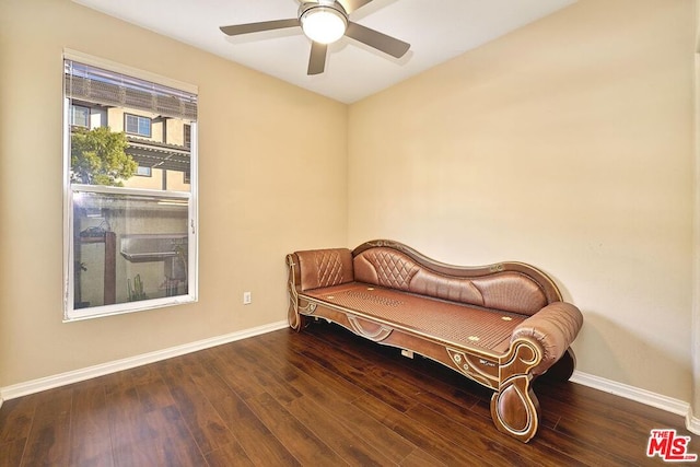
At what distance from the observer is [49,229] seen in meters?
2.18

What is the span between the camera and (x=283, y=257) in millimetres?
3531

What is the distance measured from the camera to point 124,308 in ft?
8.25

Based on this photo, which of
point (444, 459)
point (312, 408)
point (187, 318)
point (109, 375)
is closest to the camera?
point (444, 459)

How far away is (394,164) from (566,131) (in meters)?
1.74

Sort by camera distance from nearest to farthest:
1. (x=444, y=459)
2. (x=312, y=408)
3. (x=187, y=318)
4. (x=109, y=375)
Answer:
(x=444, y=459) < (x=312, y=408) < (x=109, y=375) < (x=187, y=318)

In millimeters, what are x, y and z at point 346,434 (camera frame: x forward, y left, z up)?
(1714, 22, -1164)

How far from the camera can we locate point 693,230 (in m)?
1.85

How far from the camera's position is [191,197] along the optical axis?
113 inches

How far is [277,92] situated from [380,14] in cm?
151

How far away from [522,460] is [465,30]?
3.11m

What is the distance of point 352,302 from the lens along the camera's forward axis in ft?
9.42

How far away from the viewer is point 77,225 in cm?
232

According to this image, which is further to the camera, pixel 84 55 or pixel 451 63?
pixel 451 63

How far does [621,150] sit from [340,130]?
3.00 meters

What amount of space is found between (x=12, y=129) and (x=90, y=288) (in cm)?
123

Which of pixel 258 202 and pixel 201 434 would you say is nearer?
pixel 201 434

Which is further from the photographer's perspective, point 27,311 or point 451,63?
point 451,63

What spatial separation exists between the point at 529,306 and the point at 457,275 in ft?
2.18

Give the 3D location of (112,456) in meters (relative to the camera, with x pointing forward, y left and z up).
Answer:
(1.55, 1.24, -1.16)

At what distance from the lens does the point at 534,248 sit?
251 cm

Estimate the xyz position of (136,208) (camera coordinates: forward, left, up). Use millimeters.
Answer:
(2600, 1875, 221)

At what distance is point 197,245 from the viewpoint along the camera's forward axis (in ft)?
9.40
